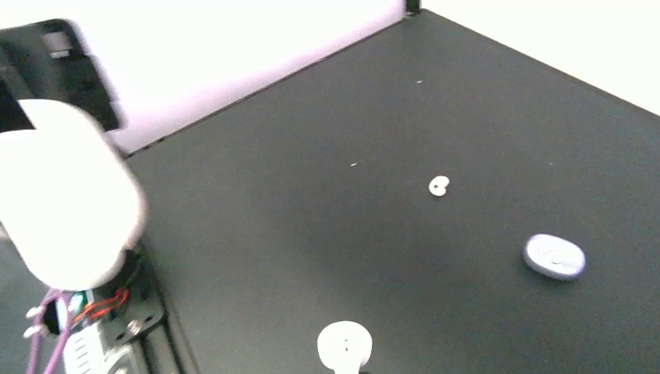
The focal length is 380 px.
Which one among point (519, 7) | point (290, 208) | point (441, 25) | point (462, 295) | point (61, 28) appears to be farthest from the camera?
point (441, 25)

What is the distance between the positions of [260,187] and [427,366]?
335mm

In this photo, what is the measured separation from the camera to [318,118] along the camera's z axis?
0.664m

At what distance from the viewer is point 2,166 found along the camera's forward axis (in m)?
0.139

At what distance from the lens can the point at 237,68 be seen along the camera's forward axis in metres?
0.767

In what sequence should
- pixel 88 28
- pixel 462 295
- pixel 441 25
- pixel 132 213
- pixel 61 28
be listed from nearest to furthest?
pixel 132 213, pixel 61 28, pixel 462 295, pixel 88 28, pixel 441 25

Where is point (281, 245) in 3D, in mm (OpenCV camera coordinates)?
(-64, 78, 510)

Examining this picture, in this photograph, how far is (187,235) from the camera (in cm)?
54.4

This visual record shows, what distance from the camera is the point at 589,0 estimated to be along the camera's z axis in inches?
22.45

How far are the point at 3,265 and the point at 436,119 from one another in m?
0.684

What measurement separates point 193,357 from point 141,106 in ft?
1.575

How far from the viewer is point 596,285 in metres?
0.413

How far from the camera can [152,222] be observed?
56.8 centimetres

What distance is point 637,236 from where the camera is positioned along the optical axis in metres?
0.440

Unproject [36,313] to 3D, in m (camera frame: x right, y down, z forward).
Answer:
(-0.373, 0.161, 0.491)

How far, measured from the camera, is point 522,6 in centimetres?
67.1

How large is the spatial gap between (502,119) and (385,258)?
306 mm

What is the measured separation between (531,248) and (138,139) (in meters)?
0.696

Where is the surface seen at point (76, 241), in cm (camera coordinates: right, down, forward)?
(-8.8, 1.9, 13.3)

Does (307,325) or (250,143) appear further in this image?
(250,143)

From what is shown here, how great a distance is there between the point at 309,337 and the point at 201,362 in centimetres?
12.3

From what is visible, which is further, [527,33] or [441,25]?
[441,25]

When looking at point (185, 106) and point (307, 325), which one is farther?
point (185, 106)
